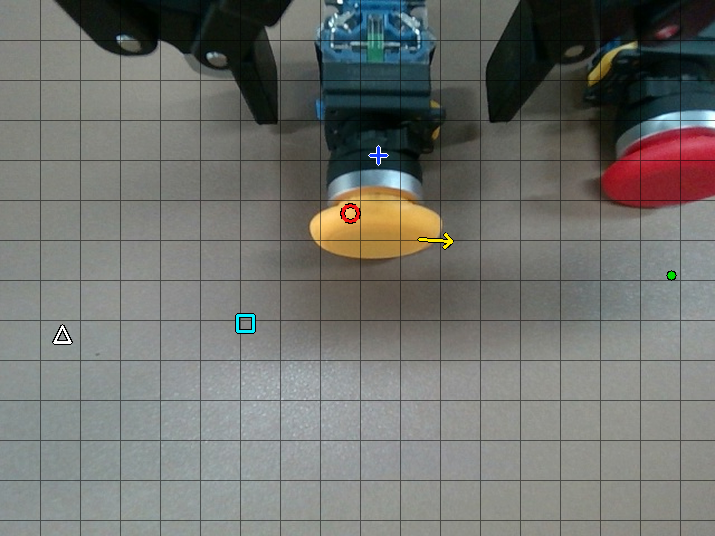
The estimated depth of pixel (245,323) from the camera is 15 cm.
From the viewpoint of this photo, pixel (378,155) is 13 cm away.
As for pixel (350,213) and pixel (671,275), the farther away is pixel (671,275).
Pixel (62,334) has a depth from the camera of 14 cm.
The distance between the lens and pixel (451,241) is 15 cm.
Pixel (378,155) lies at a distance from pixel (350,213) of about 2 cm.
